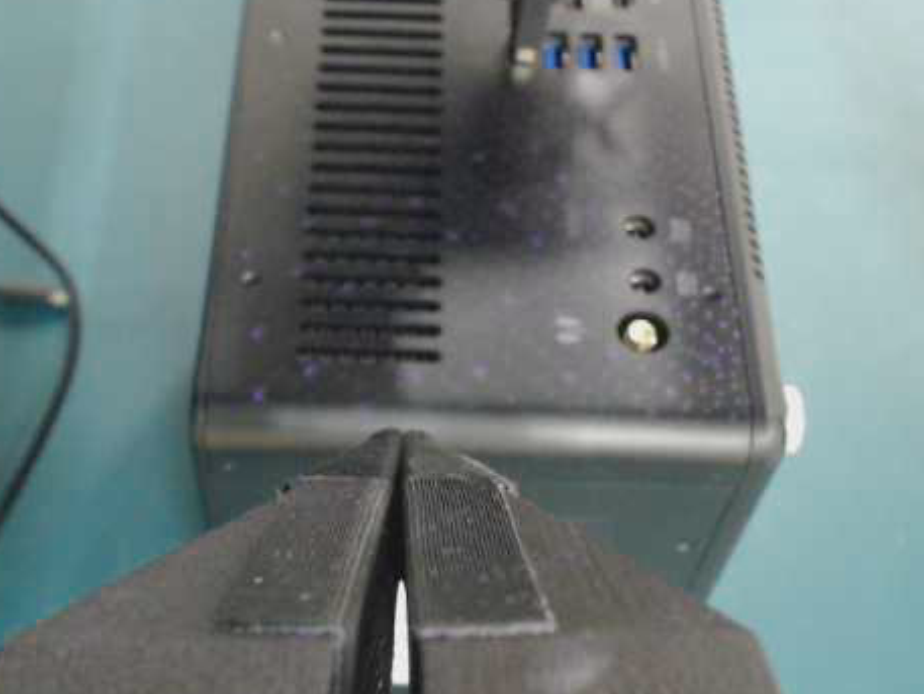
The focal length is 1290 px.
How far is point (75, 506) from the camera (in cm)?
47.6
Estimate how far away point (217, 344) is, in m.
0.275
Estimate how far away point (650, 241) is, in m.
0.299
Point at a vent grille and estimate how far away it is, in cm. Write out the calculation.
Pixel: (373, 217)
Edges: (312, 148), (441, 151)
Size in pixels = √((441 - 312)² + (151 - 148)²) = 129 px
Actual size ≈ 3.1 cm
Distance from the camera = focal length × actual size / size in pixels = 1290 × 3.1 / 129 = 31.0 cm
